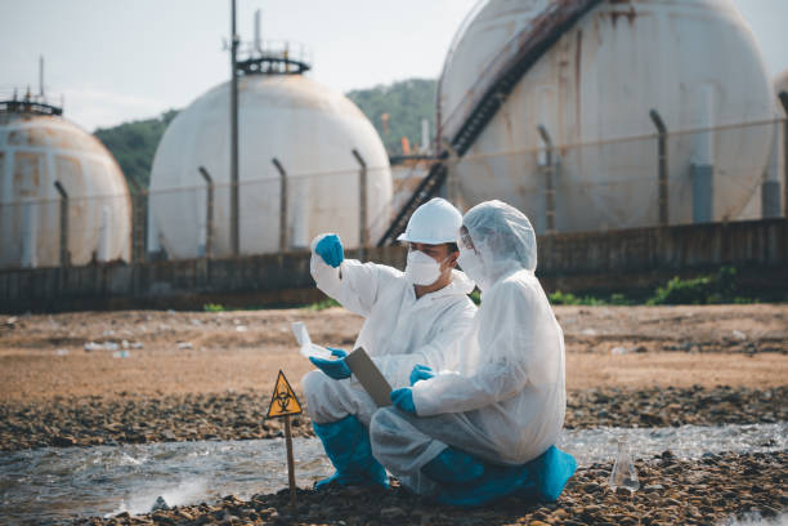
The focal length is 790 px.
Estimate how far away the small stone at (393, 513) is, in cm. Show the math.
Opposite edges: (380, 516), (406, 511)
True size ≈ 11.4 cm
Size in the image = √((406 - 380)² + (516 - 511)²) = 26 px
Distance from the camera = focal length · true size / size in the image = 790 · 11.4 / 26 = 346.4 cm
